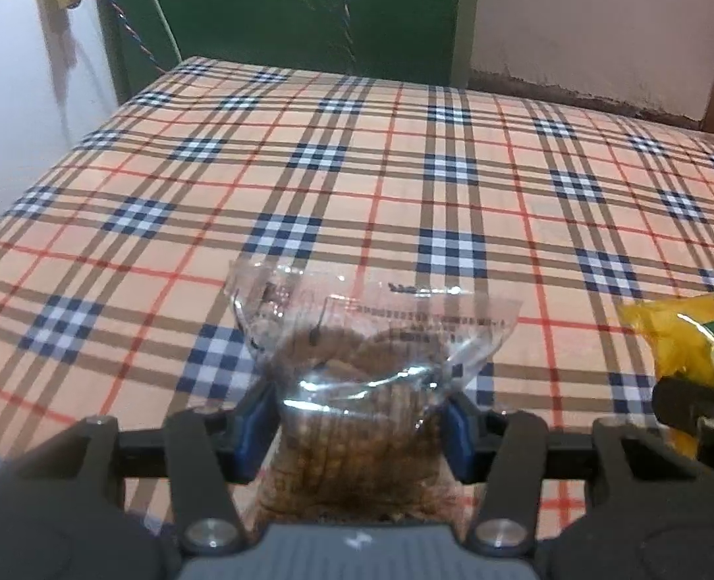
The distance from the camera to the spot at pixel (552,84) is 1.354 meters.
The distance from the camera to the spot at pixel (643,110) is 1.325 meters.
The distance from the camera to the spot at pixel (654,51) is 1.185 meters.
